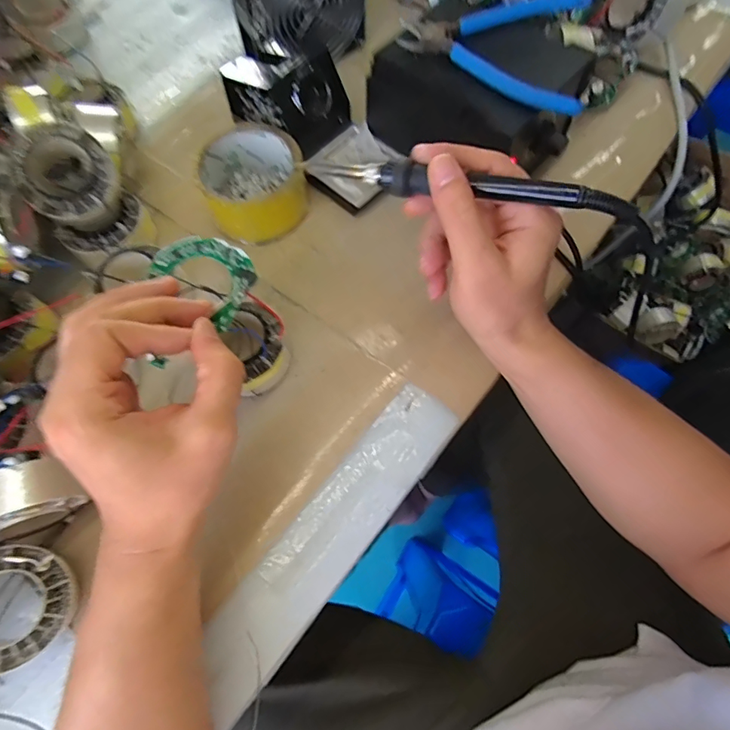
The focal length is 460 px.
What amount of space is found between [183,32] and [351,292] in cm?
38.1

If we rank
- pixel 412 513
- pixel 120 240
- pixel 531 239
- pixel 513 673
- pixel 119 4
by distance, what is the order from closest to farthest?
pixel 531 239 → pixel 120 240 → pixel 513 673 → pixel 119 4 → pixel 412 513

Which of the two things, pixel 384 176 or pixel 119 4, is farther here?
pixel 119 4

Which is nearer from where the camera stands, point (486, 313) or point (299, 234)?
point (486, 313)

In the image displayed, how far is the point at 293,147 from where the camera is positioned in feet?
1.234

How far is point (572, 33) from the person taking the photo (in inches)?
15.11

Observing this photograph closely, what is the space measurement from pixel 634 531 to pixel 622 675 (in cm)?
13.8

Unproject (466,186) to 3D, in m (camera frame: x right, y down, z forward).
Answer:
(0.057, -0.100, 0.260)

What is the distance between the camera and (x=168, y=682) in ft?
0.747

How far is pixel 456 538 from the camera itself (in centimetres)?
102.4

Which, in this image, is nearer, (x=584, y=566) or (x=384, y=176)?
(x=384, y=176)

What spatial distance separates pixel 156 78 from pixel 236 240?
0.234 m

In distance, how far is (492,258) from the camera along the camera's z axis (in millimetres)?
262

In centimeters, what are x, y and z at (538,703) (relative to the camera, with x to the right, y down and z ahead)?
(14.0, 27.4, 37.5)

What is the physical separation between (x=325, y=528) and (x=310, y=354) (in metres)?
0.129

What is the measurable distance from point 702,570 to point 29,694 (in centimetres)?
45.4

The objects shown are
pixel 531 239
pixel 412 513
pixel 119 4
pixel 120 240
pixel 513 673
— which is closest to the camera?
pixel 531 239

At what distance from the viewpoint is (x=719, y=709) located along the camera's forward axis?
27.4 cm

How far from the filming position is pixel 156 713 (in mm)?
222

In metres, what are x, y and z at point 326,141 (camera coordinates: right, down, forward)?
(-0.035, -0.203, 0.420)

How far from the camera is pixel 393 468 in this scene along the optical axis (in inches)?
12.97

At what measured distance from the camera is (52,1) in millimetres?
466

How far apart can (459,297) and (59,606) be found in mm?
307
